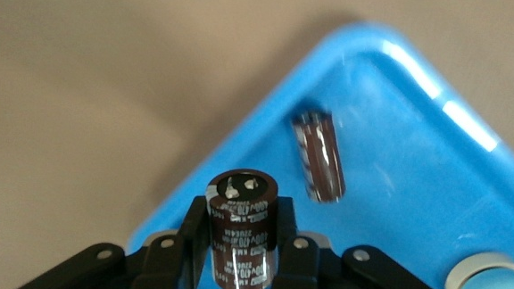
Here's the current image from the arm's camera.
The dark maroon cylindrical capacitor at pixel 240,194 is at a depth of 14.2 cm.
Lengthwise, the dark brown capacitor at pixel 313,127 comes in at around 6.4 cm.
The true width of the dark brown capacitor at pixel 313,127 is 2.4 cm.
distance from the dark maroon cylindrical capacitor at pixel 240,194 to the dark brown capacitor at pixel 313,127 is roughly 10.0 cm
